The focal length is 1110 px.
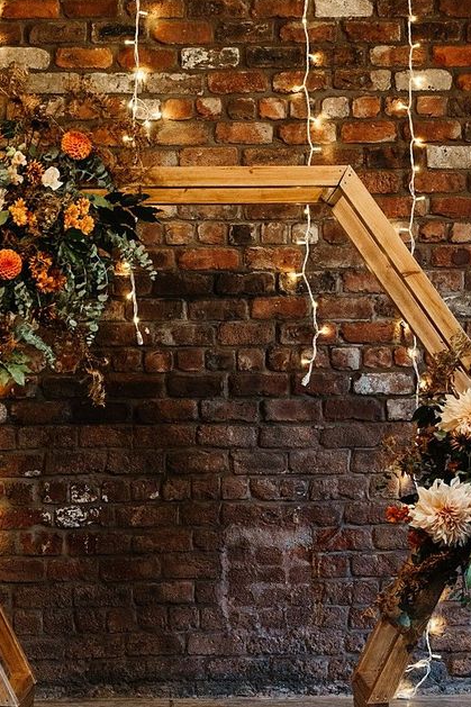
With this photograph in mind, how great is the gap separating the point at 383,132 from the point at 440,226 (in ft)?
1.24

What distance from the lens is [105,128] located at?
11.2 ft

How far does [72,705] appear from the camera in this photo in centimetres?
359

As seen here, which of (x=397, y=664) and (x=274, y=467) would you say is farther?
(x=274, y=467)

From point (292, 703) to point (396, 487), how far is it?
82 cm

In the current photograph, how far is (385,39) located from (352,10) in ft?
0.50

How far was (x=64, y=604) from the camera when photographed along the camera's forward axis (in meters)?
3.71

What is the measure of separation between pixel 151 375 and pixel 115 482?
37cm

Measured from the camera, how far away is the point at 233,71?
12.4ft

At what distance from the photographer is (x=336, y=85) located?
3.80 m

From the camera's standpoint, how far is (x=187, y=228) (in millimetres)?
3782

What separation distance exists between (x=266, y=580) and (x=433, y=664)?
24.1 inches

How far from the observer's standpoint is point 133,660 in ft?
12.2

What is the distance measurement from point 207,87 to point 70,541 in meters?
1.60

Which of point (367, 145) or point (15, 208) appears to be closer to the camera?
point (15, 208)

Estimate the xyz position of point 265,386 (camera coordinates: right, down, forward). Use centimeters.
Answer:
(10, 11, 379)

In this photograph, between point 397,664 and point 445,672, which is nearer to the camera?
point 397,664

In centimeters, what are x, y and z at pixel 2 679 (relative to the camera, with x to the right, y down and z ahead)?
(-63, 87, 306)

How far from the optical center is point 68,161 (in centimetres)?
300

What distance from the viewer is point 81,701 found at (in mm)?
3640

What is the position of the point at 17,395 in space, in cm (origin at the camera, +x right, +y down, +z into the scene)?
(-73, 14, 373)
